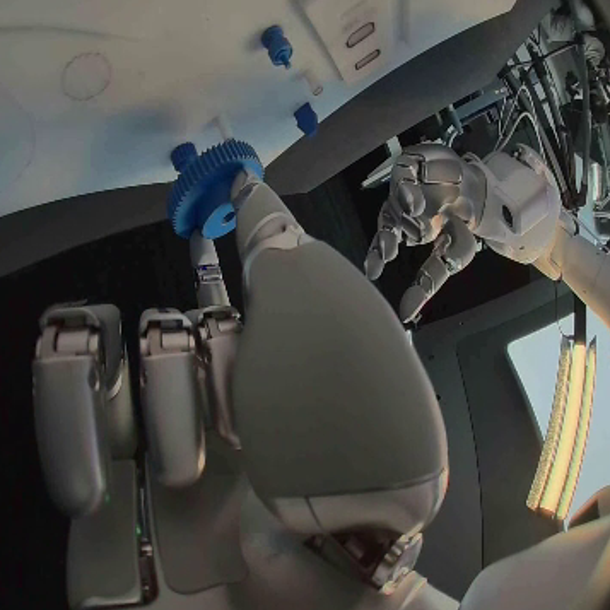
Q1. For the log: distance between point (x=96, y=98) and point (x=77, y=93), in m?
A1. 0.011 metres.

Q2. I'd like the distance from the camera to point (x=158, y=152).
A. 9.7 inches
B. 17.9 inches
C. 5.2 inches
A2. C.

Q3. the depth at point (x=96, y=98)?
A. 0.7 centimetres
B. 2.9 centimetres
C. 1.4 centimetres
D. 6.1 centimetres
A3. D.

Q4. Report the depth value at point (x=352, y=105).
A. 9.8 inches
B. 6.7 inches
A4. A.

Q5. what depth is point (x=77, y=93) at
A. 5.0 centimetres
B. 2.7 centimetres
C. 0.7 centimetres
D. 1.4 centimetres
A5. A.

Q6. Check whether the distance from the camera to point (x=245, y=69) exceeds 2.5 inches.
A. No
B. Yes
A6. B.

